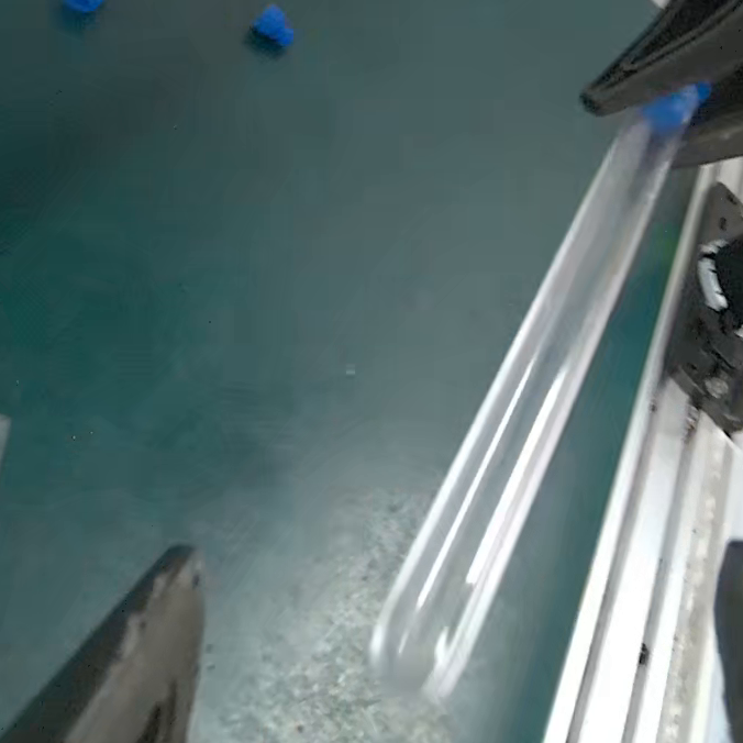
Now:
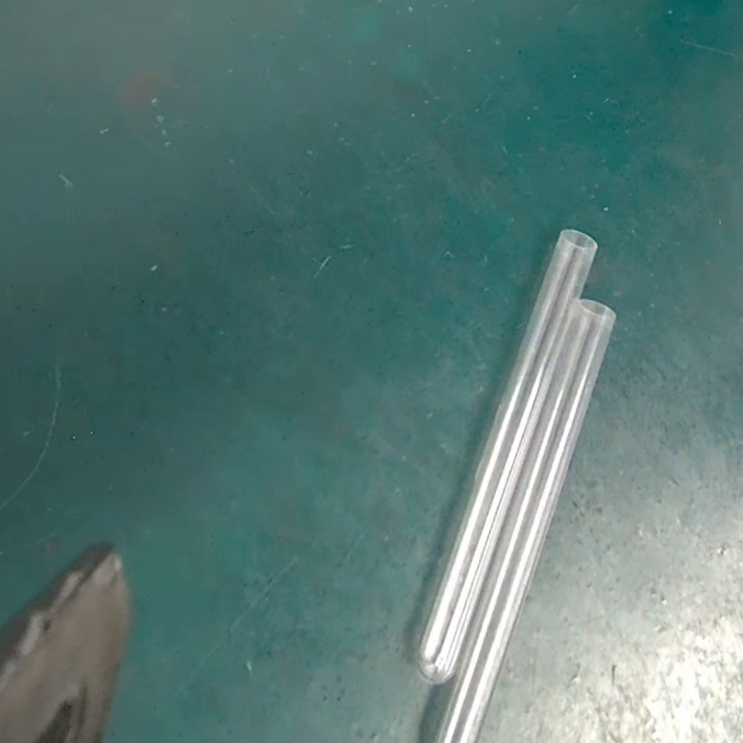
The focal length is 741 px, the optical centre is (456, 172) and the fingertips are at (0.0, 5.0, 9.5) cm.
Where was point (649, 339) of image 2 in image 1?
[60, 430]
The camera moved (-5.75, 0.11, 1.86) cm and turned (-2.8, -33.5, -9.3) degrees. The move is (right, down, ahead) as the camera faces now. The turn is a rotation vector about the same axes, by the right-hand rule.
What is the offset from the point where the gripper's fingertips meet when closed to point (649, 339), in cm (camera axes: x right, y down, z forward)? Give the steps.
In image 1: (60, 430)
Lens distortion: small
Corrected for the turn = (60, 430) rotated by (2.8, 33.5, 9.3) degrees = (498, 335)
Disparity in x = 498 − 649 = -151 px
Pixels from centre = 498 − 456 = 42 px
Depth = (focal length × move right − pixels from centre × move ahead) / disparity = (741 × (-5.75) − 42 × 1.86) / (-151) = (-4260.75 − 78.12) / (-151) = -4338.87 / (-151) = 28.7 cm
Right of the camera ≈ 7.5 cm
Down from the camera ≈ 6.1 cm
From the fingertips = (right, down, depth) − fingertips = (7.5, 6.1, 28.7) − (0.0, 5.0, 9.5) = (7.5, 1.1, 19.2) cm
If I closed now, would that point be between the fingertips? no
